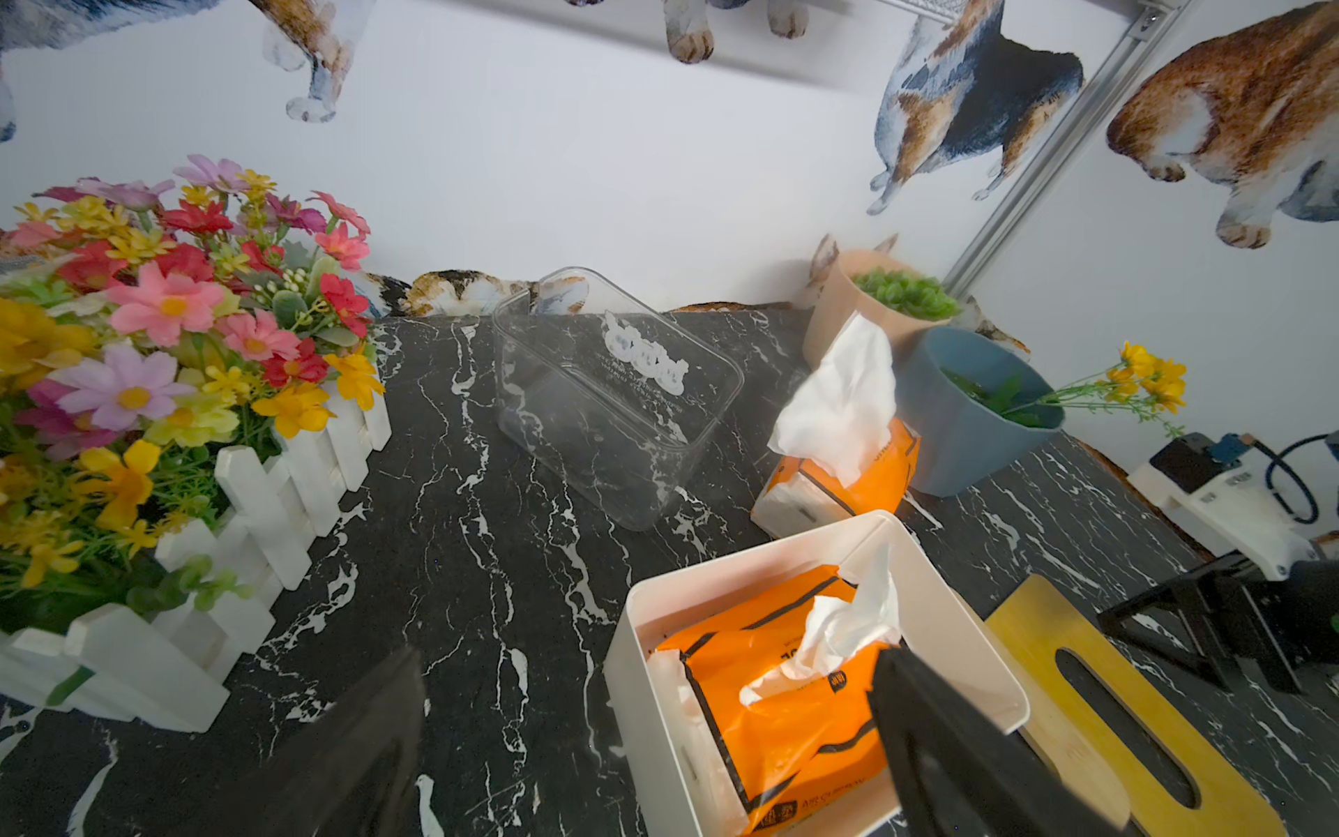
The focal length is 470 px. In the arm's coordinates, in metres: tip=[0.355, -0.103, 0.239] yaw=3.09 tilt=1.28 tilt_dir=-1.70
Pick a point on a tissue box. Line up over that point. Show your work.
Tissue box: at (676, 600)
Going straight down, the gripper lands at: (547, 829)
Offset right in the picture ≈ 0.054 m
Offset up in the picture ≈ 0.092 m
Picture right, in the arm's axes = (cos(yaw), sin(yaw)) = (cos(3.09), sin(3.09)) = (-0.999, 0.052)
Picture up, in the arm's axes = (-sin(yaw), cos(yaw)) = (-0.052, -0.999)
Move = offset right × picture right + offset up × picture up = 0.054 × (-0.999, 0.052) + 0.092 × (-0.052, -0.999) = (-0.059, -0.089) m
New position = tip + move = (0.355, -0.103) + (-0.059, -0.089) = (0.296, -0.192) m
Length of the move = √((-0.059)² + (-0.089)²) = 0.107 m
Lined up to begin with (within 0.02 m)? 0.107 ≥ 0.02, so no
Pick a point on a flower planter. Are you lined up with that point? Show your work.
Flower planter: at (973, 443)
Going straight down, the gripper lands at: (547, 829)
Offset right in the picture ≈ 0.332 m
Offset up in the picture ≈ 0.248 m
Picture right, in the arm's axes = (cos(yaw), sin(yaw)) = (cos(3.09), sin(3.09)) = (-0.999, 0.052)
Picture up, in the arm's axes = (-sin(yaw), cos(yaw)) = (-0.052, -0.999)
Move = offset right × picture right + offset up × picture up = 0.332 × (-0.999, 0.052) + 0.248 × (-0.052, -0.999) = (-0.345, -0.230) m
New position = tip + move = (0.355, -0.103) + (-0.345, -0.230) = (0.010, -0.333) m
Length of the move = √((-0.345)² + (-0.230)²) = 0.415 m
Lined up (within 0.02 m)? 0.415 ≥ 0.02, so no
